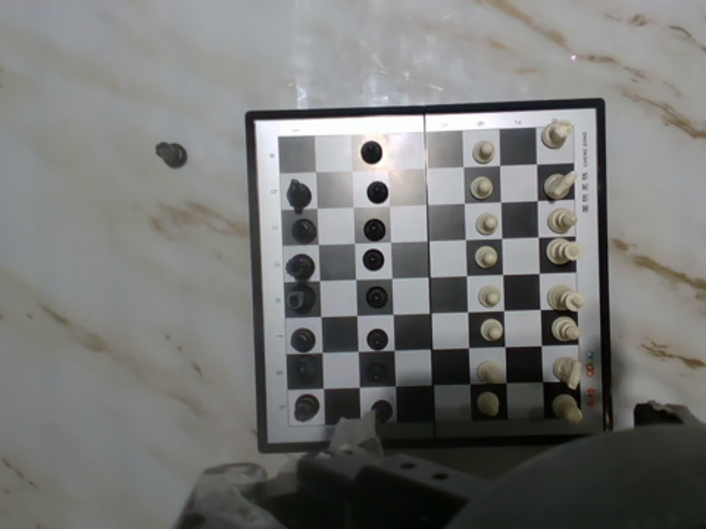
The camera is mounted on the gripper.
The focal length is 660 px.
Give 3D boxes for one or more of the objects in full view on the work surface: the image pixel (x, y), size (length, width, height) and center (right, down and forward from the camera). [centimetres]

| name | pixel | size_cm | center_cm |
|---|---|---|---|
| chessboard | [436, 272] | [21.8, 20.9, 2.6] | [4.7, 0.8, 41.2] |

